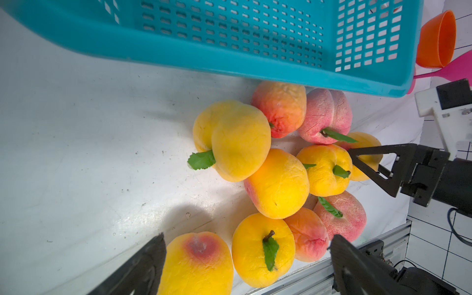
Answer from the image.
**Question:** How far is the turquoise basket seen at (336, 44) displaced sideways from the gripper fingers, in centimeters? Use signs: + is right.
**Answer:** 15.3

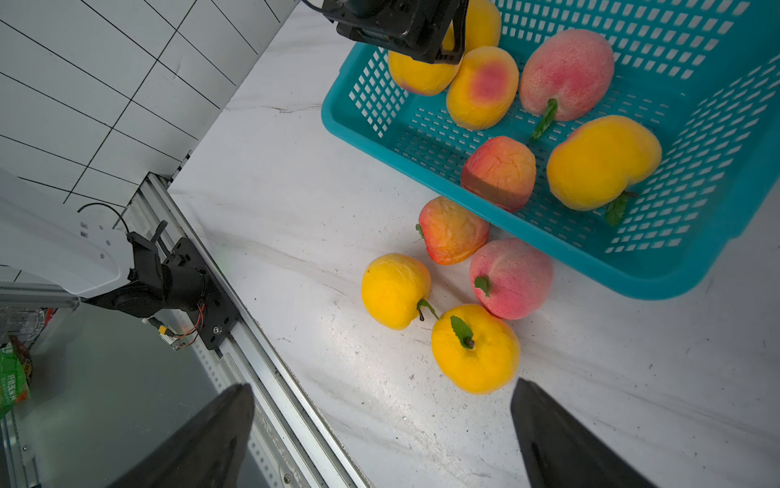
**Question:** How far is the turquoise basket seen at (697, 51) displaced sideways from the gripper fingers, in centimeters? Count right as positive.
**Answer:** 29.3

